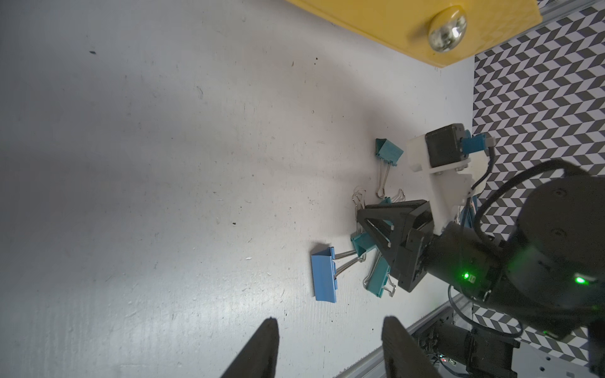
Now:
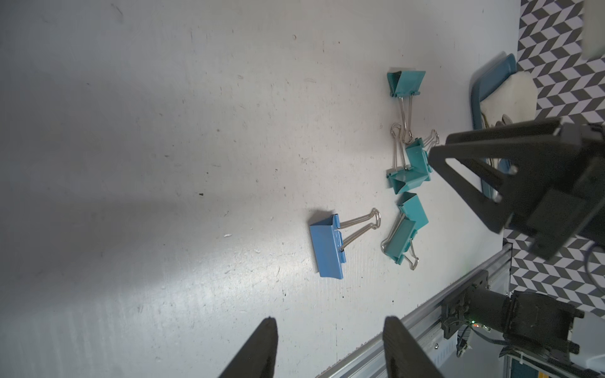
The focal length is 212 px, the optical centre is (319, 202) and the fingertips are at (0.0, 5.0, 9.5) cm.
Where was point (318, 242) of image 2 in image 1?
[316, 270]
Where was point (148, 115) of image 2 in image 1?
[207, 162]
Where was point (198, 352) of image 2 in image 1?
[211, 361]
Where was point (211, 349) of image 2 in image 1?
[222, 359]
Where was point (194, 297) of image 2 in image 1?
[216, 310]
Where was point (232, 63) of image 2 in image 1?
[268, 127]
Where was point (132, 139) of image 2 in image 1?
[193, 178]
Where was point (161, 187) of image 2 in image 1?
[207, 216]
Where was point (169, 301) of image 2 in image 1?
[197, 312]
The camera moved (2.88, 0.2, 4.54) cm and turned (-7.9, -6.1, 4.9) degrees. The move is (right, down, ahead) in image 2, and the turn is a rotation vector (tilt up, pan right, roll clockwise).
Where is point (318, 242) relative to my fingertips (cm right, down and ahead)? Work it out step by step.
Match in image 1: (316, 270)
Lens distortion: small
With the camera's turn undone = (316, 270) rotated by (7.9, 6.1, -4.9) degrees = (343, 238)
Shift in x = 343 - 318 = 25 px
Pixels from centre = 343 - 319 = 24 px
Depth = (focal length × move right - pixels from centre × move ahead) / shift = (212 × 2.88 - 24 × 4.54) / 25 = (610.56 - 108.96) / 25 = 501.6 / 25 = 20.1 cm
Right of the camera ≈ -0.2 cm
Down from the camera ≈ 3.6 cm
From the fingertips = (right, down, depth) - fingertips = (-0.2, 3.6, 20.1) - (0.0, 5.0, 9.5) = (-0.2, -1.4, 10.6) cm
Between the fingers? no
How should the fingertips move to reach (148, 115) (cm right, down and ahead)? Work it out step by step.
Match in image 1: (207, 162)
Lens distortion: small
With the camera's turn undone = (207, 162) rotated by (7.9, 6.1, -4.9) degrees = (227, 142)
Shift in x = 227 - 148 = 79 px
Pixels from centre = 227 - 319 = -92 px
Depth = (focal length × move right - pixels from centre × move ahead) / shift = (212 × 2.88 - (-92) × 4.54) / 79 = (610.56 - (-417.68)) / 79 = 1028.24 / 79 = 13.0 cm
Right of the camera ≈ -10.6 cm
Down from the camera ≈ -5.0 cm
From the fingertips = (right, down, depth) - fingertips = (-10.6, -5.0, 13.0) - (0.0, 5.0, 9.5) = (-10.6, -10.0, 3.5) cm
Between the fingers? no
